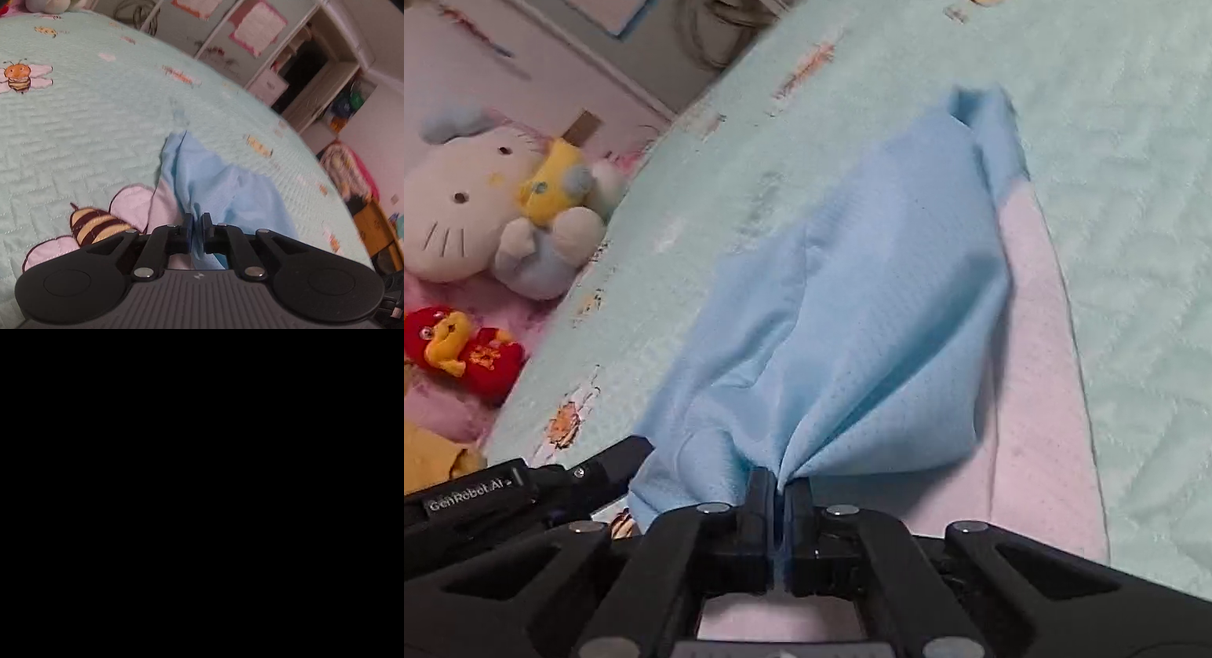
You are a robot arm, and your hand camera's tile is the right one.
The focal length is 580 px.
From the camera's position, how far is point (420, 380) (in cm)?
103.4

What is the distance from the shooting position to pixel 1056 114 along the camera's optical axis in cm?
22.3

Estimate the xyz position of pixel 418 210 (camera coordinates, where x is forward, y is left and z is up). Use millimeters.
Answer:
(1055, 841, 262)

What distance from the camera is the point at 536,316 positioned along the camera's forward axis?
1.265 meters

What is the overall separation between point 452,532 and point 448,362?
39.57 inches

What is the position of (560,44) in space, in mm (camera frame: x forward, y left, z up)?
(2041, 993, 1167)

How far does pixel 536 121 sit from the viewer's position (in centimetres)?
181.9

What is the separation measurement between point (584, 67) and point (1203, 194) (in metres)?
2.416

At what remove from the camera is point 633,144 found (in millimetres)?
2106

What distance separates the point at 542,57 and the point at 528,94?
238mm

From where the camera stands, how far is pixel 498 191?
1137mm

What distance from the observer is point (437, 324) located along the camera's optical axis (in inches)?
40.94

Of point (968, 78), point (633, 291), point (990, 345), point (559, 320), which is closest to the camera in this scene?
point (990, 345)

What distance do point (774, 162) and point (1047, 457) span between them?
41.2 cm

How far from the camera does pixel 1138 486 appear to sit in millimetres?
118

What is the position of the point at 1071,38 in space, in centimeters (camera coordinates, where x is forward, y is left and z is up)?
(24.5, -13.1, 14.4)

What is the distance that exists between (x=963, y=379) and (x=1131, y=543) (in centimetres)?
5.9

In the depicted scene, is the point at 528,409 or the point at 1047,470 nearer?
the point at 1047,470

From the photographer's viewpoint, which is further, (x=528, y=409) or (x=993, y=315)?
(x=528, y=409)

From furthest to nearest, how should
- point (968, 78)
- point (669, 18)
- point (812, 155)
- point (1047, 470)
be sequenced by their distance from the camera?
1. point (669, 18)
2. point (812, 155)
3. point (968, 78)
4. point (1047, 470)

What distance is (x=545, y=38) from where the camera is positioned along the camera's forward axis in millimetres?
1990

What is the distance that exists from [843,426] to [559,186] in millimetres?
1192

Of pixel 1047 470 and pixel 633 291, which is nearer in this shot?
pixel 1047 470
